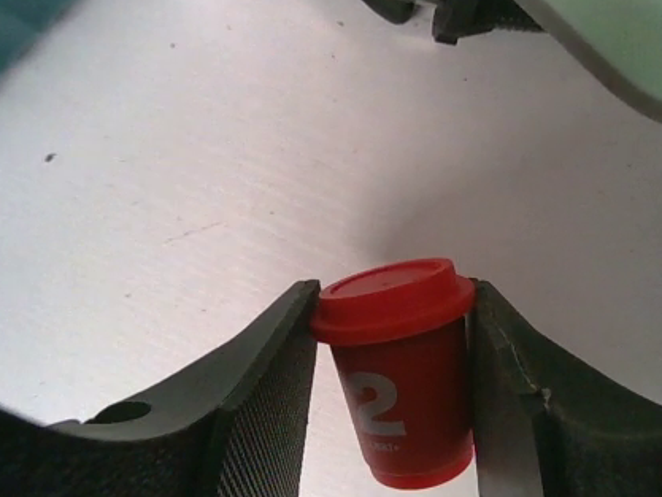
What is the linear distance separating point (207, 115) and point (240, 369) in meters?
0.10

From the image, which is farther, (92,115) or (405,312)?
(92,115)

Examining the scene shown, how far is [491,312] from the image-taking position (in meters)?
0.12

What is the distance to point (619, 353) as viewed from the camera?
0.545 feet

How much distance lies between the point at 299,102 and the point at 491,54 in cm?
5.6

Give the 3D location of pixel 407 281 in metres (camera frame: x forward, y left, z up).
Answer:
(0.132, -0.016, -0.007)

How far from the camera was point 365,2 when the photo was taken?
17.2cm

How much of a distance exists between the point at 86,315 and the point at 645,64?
15.7cm

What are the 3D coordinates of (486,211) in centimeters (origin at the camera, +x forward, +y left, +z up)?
(17.0, -4.3, 1.0)

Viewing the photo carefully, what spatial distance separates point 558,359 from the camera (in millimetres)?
92

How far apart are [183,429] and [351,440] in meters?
0.12

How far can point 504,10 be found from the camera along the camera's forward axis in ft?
0.49

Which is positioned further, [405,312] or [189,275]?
[189,275]

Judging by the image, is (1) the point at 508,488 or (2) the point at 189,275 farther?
(2) the point at 189,275

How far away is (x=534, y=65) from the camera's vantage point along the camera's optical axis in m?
0.17

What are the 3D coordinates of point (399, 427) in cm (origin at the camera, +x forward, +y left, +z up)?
(13.3, -1.5, -3.8)

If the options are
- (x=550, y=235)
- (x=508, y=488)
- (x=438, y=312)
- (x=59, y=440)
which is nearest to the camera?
(x=59, y=440)

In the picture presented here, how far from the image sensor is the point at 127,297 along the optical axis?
0.18 meters

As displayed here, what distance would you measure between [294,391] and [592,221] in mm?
100

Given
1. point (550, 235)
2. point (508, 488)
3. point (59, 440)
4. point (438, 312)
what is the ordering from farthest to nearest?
point (550, 235) > point (438, 312) > point (508, 488) > point (59, 440)

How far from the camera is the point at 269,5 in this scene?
0.18 meters

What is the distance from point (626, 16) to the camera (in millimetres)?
109
